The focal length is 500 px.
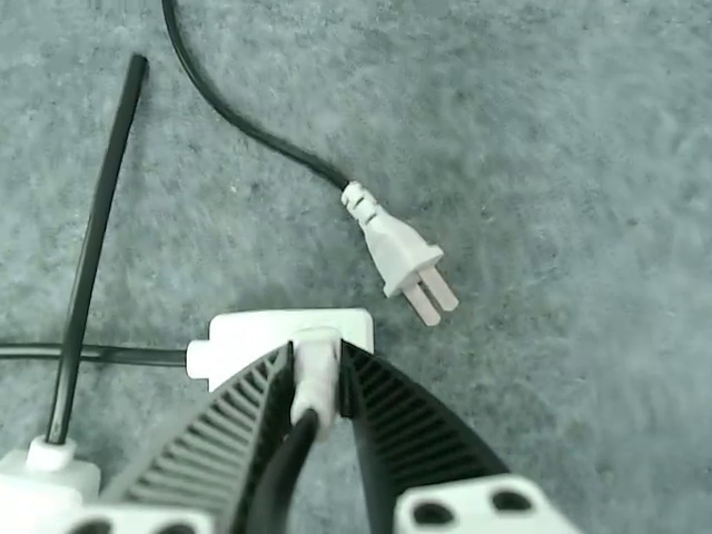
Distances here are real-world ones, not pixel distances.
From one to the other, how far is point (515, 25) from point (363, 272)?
0.349ft

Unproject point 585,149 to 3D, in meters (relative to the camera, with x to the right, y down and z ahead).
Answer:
(0.083, -0.043, 0.182)

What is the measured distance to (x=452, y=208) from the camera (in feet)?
0.580

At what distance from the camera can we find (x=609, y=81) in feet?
0.607

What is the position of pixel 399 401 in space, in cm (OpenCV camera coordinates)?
(0.9, 2.7, 10.4)

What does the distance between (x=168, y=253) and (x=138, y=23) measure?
0.263 feet

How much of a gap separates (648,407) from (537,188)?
0.086m

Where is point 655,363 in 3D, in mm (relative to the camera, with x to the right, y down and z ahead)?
(106, 33, 178)

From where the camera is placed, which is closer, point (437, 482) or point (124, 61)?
point (437, 482)

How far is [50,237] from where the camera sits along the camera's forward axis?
166 millimetres

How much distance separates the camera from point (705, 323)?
0.592ft

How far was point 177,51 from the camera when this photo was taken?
172mm

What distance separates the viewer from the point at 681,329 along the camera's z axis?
0.589ft

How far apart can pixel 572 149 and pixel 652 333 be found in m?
0.071

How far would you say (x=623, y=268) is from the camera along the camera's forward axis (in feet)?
0.590

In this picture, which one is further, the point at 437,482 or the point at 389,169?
the point at 389,169

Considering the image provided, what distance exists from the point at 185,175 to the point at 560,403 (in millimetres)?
150

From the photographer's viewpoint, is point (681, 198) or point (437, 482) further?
point (681, 198)

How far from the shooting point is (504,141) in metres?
0.180

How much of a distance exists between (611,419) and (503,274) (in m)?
0.062

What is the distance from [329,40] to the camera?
0.585 ft
